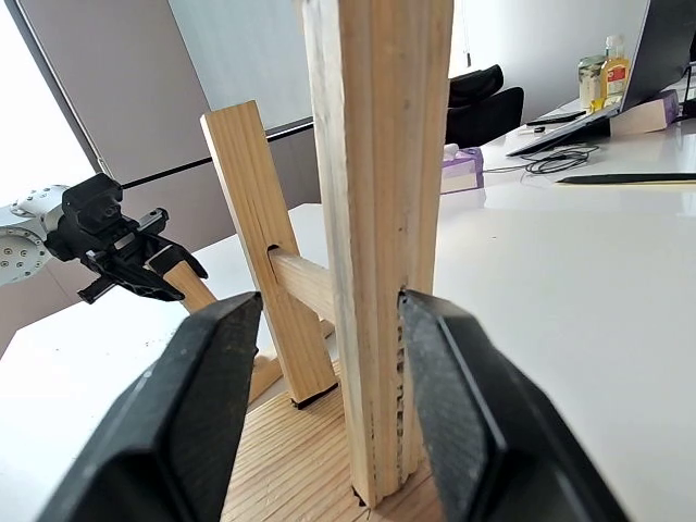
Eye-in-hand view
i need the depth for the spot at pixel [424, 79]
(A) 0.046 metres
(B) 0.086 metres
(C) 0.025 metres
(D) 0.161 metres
(B) 0.086 metres
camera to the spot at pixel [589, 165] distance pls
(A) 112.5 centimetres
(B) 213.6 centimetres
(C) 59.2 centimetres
(C) 59.2 centimetres
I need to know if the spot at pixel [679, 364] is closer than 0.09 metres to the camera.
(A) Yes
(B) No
(B) No
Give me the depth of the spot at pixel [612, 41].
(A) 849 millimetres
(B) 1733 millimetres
(A) 849 millimetres
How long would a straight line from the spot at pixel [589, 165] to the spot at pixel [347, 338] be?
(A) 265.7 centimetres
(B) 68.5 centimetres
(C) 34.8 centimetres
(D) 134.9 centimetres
(B) 68.5 centimetres
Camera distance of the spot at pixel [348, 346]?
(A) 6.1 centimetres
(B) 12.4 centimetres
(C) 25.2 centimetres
(B) 12.4 centimetres
